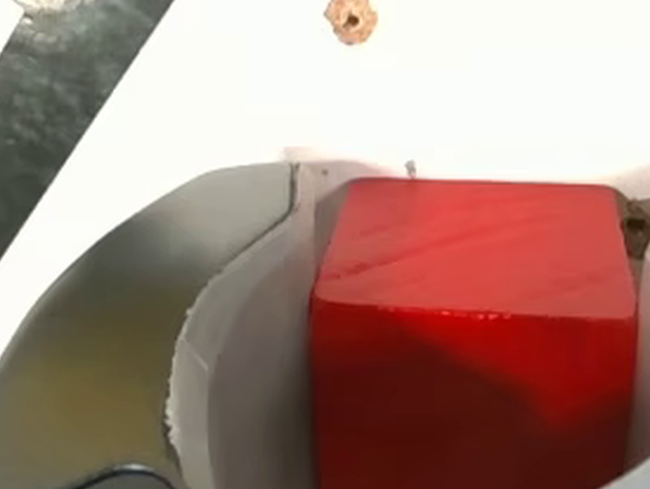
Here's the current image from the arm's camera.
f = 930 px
distance camera the surface at (580, 135)
In centimeters, please. 13.7
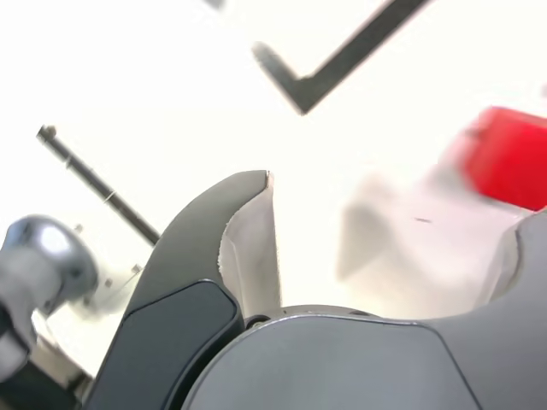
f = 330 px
distance camera the surface at (167, 334)
In centimeters, please. 6.4
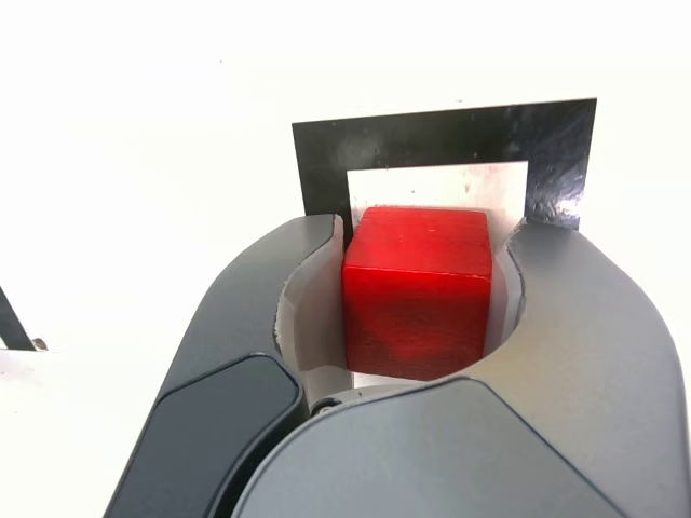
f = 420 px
distance camera the surface at (120, 233)
In centimeters, please. 18.4
